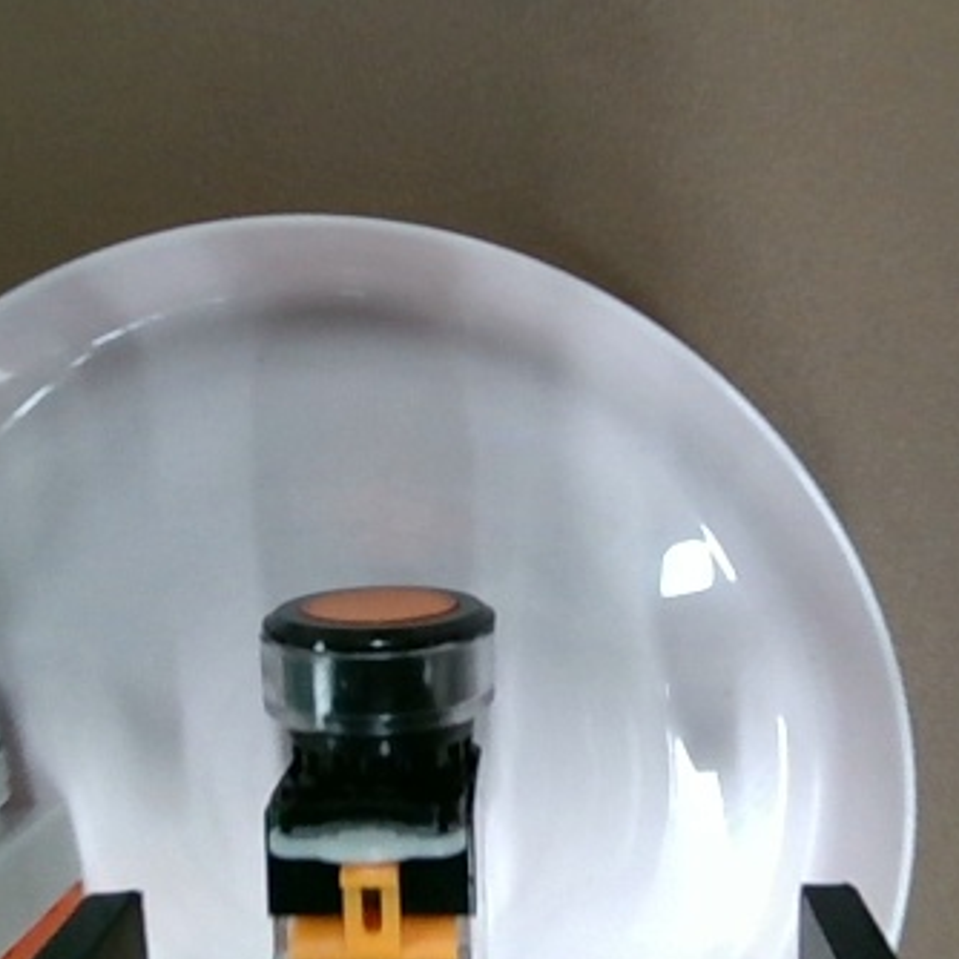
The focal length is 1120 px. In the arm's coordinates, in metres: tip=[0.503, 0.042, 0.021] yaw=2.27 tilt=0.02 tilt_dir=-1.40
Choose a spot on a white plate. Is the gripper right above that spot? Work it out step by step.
White plate: at (205, 426)
Going straight down, the gripper lands at: (473, 908)
Gap right in the image ≈ -0.041 m
Gap up in the image ≈ 0.071 m
Image right, in the arm's axes = (cos(yaw), sin(yaw)) = (cos(2.27), sin(2.27)) = (-0.644, 0.765)
Image up, in the arm's axes = (-sin(yaw), cos(yaw)) = (-0.765, -0.644)
Move = gap right × image right + gap up × image up = -0.041 × (-0.644, 0.765) + 0.071 × (-0.765, -0.644) = (-0.028, -0.077) m
Goal = tip + move = (0.503, 0.042) + (-0.028, -0.077) = (0.475, -0.035) m
Length of the move = √((-0.028)² + (-0.077)²) = 0.082 m
Lined up (within 0.02 m)? 0.082 ≥ 0.02, so no
